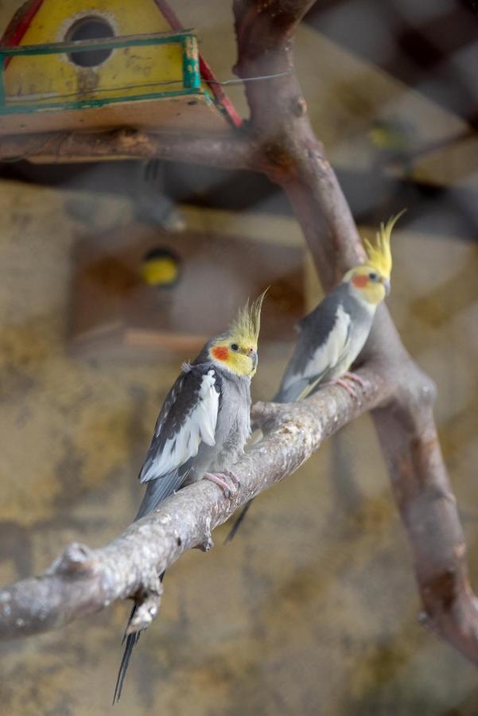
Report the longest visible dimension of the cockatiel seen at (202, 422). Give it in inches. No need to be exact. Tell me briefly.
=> The longest measurement of the cockatiel seen at (202, 422) is around 11in.
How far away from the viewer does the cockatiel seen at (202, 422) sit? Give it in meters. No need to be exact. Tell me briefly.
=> The range from the camera to the cockatiel seen at (202, 422) is 0.81m.
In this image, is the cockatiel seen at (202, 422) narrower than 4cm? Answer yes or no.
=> No.
